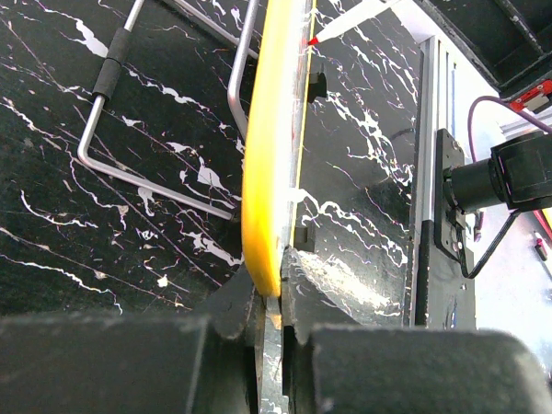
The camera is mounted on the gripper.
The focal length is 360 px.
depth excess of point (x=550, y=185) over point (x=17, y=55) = 19.5 cm
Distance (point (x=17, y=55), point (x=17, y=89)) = 2.0 cm
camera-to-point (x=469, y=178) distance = 46.8 cm
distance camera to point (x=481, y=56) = 18.4 cm
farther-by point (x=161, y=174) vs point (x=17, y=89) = 4.3 cm
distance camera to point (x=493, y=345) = 3.3 cm
